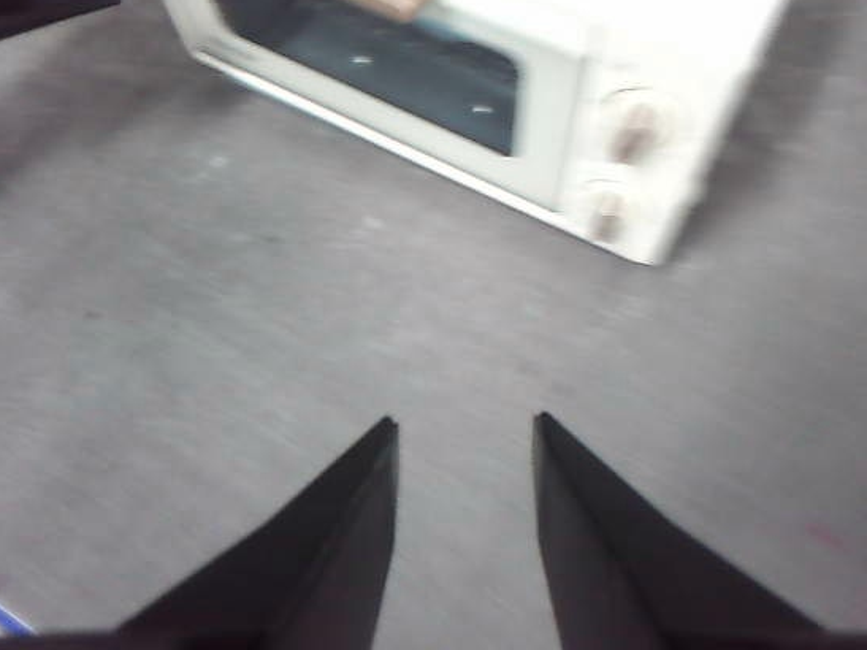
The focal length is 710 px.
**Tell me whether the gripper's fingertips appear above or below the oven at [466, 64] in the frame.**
below

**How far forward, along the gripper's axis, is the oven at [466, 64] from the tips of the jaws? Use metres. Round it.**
0.31

